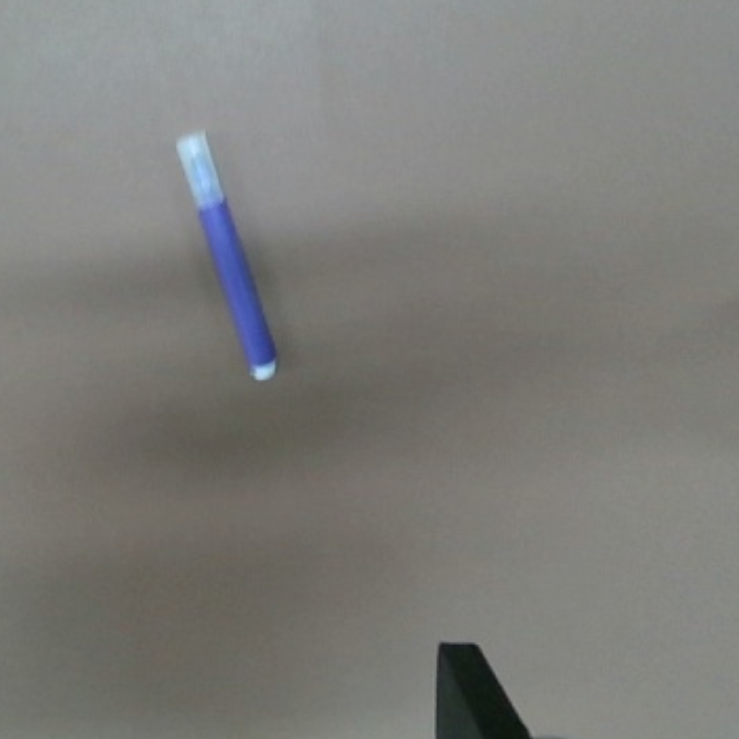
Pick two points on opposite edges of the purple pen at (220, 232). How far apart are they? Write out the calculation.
True size: about 13.4 cm
Edge pixels: (188, 134), (268, 377)
Size in the image = sqrt((268 - 188)^2 + (377 - 134)^2) = 256 px
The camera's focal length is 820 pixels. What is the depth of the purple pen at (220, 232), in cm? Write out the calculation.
Depth = focal length * true size / size in the image = 820 * 13.4 / 256 = 42.9 cm
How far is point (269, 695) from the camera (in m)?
0.515
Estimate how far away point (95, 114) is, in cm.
41.0
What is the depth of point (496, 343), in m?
0.448
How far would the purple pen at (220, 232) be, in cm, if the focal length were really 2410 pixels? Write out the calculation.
Depth = focal length * true size / size in the image = 2410 * 13.4 / 256 = 126.1 cm
